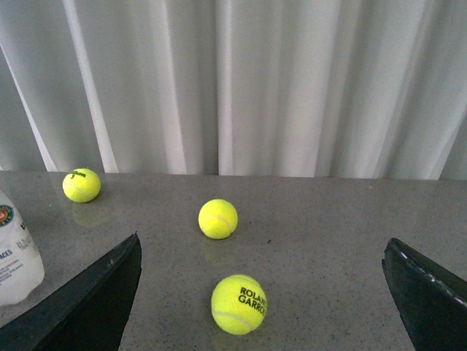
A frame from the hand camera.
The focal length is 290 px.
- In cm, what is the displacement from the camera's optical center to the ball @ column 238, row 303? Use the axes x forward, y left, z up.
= (33.1, -0.6, -14.3)
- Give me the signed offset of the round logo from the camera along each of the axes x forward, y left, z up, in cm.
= (32.2, 25.3, -3.9)
